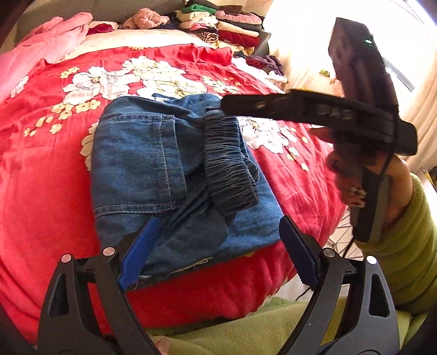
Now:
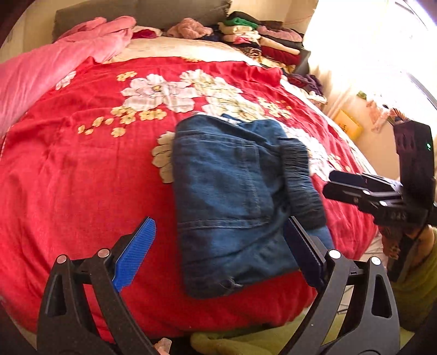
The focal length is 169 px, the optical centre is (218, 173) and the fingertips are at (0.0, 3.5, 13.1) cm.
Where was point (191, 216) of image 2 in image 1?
[99, 202]
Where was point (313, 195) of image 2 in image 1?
[237, 167]
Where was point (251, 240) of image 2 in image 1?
[162, 227]
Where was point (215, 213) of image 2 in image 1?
[121, 198]
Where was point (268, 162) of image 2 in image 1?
[190, 136]
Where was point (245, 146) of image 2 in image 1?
[162, 121]
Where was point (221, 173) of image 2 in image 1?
[130, 153]
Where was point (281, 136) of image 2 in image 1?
[212, 107]
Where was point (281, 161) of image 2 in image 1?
[204, 133]
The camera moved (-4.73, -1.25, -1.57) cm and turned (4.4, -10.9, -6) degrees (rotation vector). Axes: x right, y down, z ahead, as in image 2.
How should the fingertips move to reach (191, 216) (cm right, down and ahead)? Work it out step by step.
In image 1: (99, 202)
Lens distortion: too large to triangulate
Estimated depth ≈ 12.6 cm
Right of the camera = (x - centre x) × depth / focal length = (191 - 218) × 12.6 / 169 = -2.0 cm
Down from the camera = (y - centre y) × depth / focal length = (216 - 173) × 12.6 / 169 = 3.2 cm
Offset = (right, down, depth) - fingertips = (-2.0, 3.2, 12.6) - (0.0, 3.5, 13.1) = (-2.0, -0.3, -0.5) cm
Between the fingers? maybe
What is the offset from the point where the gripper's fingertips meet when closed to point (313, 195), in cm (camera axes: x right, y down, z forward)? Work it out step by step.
In image 1: (237, 167)
Lens distortion: too large to triangulate
Estimated depth ≈ 13.9 cm
Right of the camera ≈ 9.0 cm
Down from the camera ≈ 2.0 cm
Offset = (right, down, depth) - fingertips = (9.0, 2.0, 13.9) - (0.0, 3.5, 13.1) = (9.0, -1.5, 0.8) cm
Between the fingers? no
